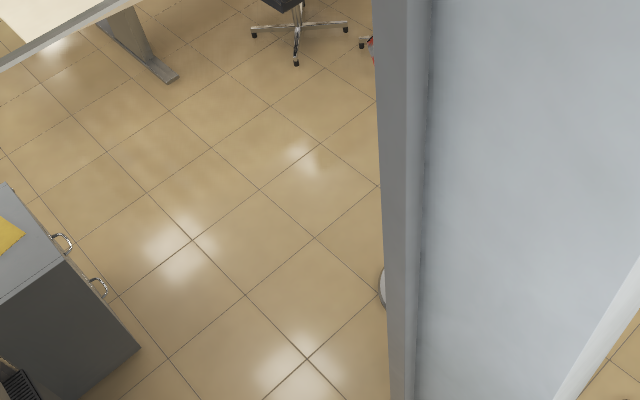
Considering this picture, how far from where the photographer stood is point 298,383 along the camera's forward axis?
2.320 metres

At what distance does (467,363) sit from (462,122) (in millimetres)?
713

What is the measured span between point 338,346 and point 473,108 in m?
1.767

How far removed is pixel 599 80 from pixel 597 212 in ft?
0.612

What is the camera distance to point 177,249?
275.8 centimetres

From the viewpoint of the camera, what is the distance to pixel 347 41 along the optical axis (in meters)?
3.505

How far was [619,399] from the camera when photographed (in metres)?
2.156

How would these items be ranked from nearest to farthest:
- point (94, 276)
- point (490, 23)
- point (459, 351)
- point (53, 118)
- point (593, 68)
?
1. point (593, 68)
2. point (490, 23)
3. point (459, 351)
4. point (94, 276)
5. point (53, 118)

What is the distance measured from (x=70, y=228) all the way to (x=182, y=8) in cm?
171.8

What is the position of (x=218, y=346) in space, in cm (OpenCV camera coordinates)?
(-41.4, 59.7, 244.9)

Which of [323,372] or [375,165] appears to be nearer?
[323,372]

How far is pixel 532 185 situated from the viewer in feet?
2.558

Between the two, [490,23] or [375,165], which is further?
[375,165]

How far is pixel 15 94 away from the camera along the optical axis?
354.9cm

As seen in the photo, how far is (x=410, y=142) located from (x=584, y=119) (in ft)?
0.902

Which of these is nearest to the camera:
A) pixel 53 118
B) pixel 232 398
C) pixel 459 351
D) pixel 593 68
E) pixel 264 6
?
pixel 593 68

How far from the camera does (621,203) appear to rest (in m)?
0.678

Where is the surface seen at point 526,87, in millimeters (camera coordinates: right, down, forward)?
(234, -128, 681)

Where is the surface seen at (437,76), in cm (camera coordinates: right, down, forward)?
(15.5, -16.3, 79.2)

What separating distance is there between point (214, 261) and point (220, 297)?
18.8cm

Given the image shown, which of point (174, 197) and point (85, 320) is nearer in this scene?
point (85, 320)

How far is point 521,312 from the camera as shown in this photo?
3.302 ft

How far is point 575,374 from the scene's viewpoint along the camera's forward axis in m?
1.147
